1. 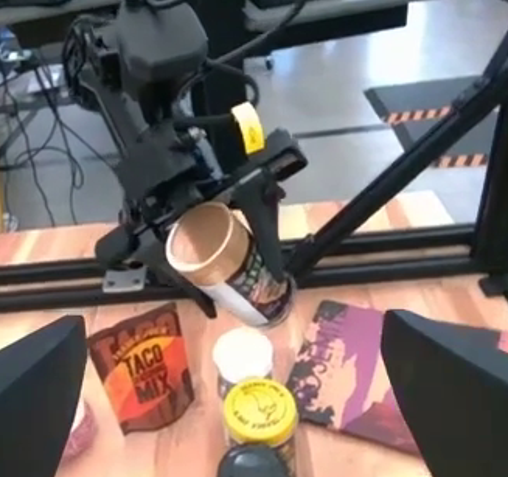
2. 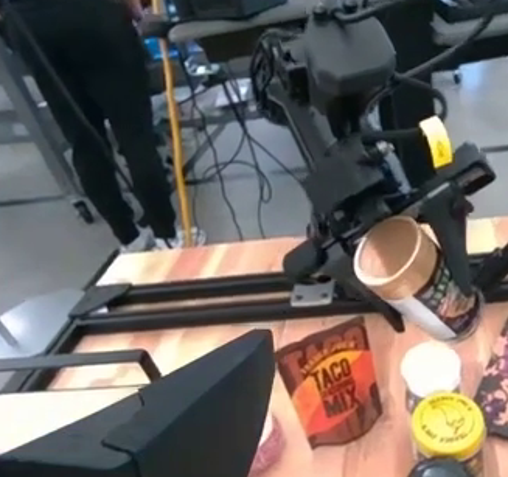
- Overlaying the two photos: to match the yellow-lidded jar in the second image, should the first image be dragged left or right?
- right
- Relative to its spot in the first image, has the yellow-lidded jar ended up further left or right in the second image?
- right
